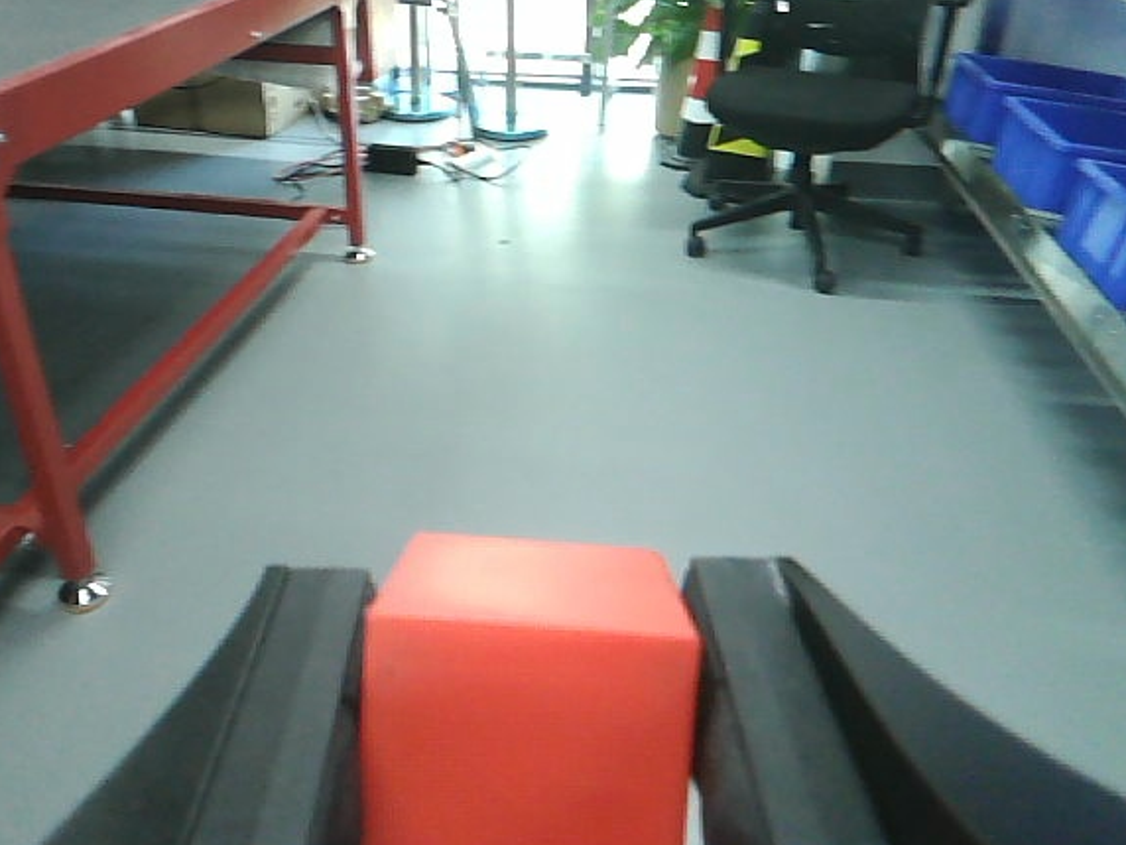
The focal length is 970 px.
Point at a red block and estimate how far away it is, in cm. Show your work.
Position in the image: (528, 694)
Edges: (362, 698), (694, 713)
Apparent span = √((694 - 362)² + (713 - 698)²) = 332 px
True span ≈ 3.2 cm
Depth = focal length · true span / apparent span = 970 · 3.2 / 332 = 9.3 cm
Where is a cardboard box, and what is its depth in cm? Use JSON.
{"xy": [256, 117], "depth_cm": 351.1}
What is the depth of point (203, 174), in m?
3.213
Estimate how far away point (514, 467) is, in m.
1.800
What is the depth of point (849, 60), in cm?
264.6
